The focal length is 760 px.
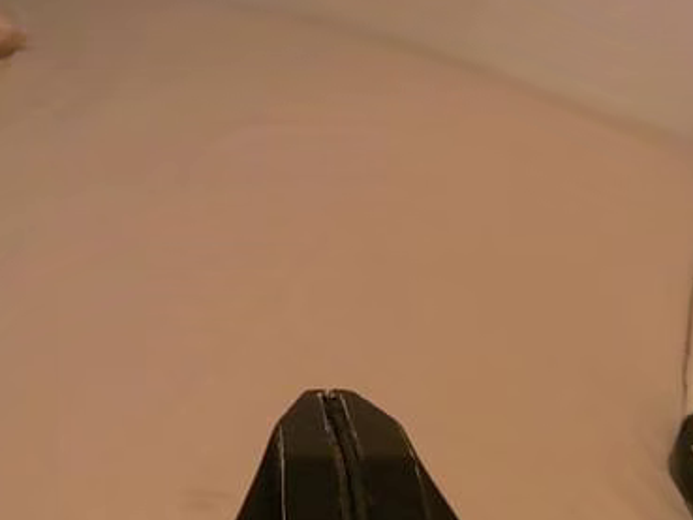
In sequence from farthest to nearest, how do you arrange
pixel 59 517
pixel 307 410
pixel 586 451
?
pixel 586 451 > pixel 59 517 > pixel 307 410

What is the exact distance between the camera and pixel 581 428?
537 mm

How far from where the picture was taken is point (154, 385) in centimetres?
51.0

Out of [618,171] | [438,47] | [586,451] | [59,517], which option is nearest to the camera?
[59,517]

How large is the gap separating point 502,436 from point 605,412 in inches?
3.31

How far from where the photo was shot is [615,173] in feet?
2.692

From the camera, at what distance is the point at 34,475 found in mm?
448

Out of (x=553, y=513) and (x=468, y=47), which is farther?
(x=468, y=47)

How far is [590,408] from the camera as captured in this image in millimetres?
554

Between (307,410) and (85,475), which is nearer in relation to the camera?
(307,410)

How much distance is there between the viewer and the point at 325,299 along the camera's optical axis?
1.977 ft

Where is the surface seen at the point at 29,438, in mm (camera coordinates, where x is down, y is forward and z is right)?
(113, 467, -201)

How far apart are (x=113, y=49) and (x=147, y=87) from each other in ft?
0.340

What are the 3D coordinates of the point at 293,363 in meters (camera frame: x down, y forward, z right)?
(0.073, 0.544, -0.037)

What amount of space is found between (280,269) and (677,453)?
12.28 inches

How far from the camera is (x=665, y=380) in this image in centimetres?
59.0

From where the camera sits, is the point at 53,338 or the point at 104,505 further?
the point at 53,338

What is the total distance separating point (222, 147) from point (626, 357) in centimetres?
41.7

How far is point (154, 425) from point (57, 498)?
76 mm

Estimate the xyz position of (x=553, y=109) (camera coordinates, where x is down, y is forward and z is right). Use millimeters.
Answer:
(-166, 905, 229)

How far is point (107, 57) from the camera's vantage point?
88.8 centimetres

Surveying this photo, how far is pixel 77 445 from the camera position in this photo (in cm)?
46.7
